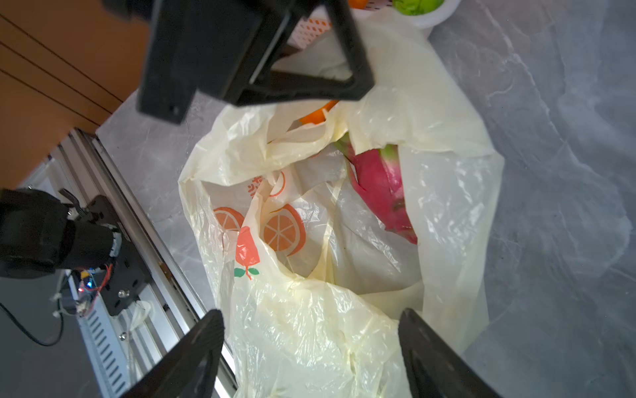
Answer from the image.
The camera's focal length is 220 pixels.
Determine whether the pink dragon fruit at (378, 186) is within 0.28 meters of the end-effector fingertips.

yes

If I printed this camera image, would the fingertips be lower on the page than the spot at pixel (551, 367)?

no

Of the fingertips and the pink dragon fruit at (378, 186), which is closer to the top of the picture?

the pink dragon fruit at (378, 186)

